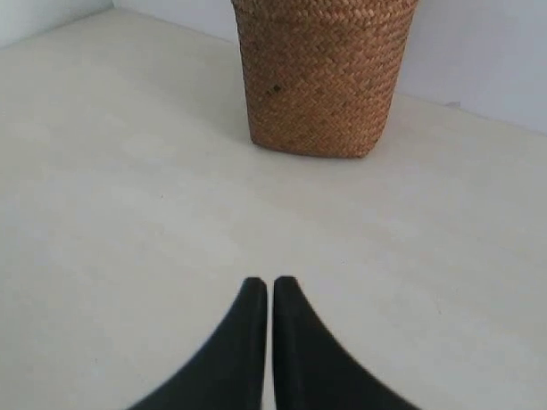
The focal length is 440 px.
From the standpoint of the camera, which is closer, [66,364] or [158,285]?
[66,364]

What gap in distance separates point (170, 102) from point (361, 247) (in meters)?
0.421

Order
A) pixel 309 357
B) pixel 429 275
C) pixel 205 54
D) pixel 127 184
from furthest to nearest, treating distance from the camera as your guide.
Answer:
1. pixel 205 54
2. pixel 127 184
3. pixel 429 275
4. pixel 309 357

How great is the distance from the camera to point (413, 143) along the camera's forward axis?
0.608 metres

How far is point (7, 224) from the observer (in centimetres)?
52.5

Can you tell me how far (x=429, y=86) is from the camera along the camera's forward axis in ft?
2.176

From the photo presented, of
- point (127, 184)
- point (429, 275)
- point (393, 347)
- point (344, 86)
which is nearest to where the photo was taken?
point (393, 347)

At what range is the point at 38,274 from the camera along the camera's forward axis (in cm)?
46.7

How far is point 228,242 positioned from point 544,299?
1.029 ft

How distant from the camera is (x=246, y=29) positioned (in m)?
0.504

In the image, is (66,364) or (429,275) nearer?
(66,364)

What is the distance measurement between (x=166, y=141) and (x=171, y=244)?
0.208 m

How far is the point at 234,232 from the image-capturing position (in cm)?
49.9

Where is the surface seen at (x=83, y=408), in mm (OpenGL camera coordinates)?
(-153, -164, -364)

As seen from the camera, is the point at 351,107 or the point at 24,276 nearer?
the point at 24,276

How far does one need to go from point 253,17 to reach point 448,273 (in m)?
0.340

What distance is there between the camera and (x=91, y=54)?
87.8 centimetres

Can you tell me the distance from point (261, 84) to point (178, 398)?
0.503 metres

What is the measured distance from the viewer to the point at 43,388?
0.378 metres

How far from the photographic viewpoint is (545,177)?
542mm

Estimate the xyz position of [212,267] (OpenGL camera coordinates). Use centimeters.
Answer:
(-6.3, -6.6, -46.3)

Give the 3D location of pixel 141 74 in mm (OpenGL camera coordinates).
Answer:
(-242, 240, -804)

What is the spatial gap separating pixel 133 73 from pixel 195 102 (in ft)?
0.576
